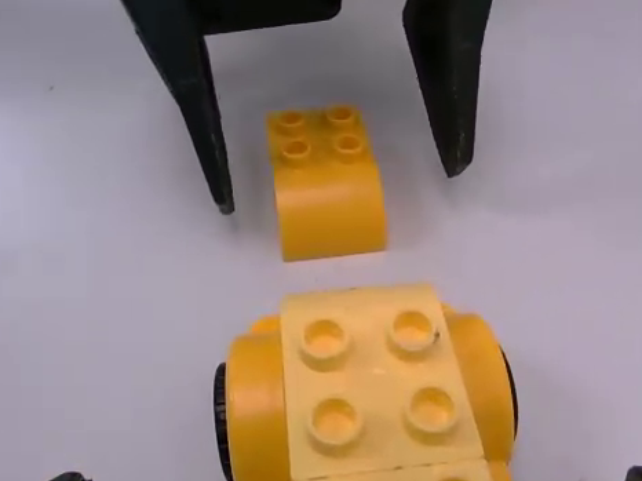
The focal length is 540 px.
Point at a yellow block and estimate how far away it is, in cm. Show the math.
Position in the image: (328, 183)
Opposite edges: (274, 188), (379, 175)
Apparent size = √((379 − 274)² + (188 − 175)²) = 106 px
Physical size ≈ 3.2 cm
Depth = focal length × physical size / apparent size = 540 × 3.2 / 106 = 16.3 cm
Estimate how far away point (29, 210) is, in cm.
18.1
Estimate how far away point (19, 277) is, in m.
0.162
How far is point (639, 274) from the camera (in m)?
0.165
